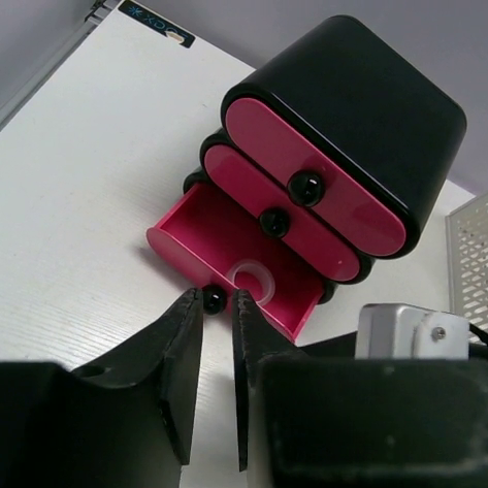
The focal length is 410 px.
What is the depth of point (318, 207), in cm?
34.3
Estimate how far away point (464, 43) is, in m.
0.527
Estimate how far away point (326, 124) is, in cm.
31.4
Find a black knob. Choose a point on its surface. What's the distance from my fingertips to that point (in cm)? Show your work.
Where the fingertips would meet: pixel (217, 297), depth ~ 14.9 cm
Black knob: pixel (306, 185), depth ~ 31.4 cm
Ahead = object depth - fingertip depth = 31.4 - 14.9 = 16.5 cm
Right of the fingertips ~ 6.4 cm
Down from the fingertips ~ -6.8 cm
Straight-line distance = sqrt(ahead**2 + right**2 + down**2) = sqrt(16.5**2 + 6.4**2 + (-6.8)**2) = 19.0 cm
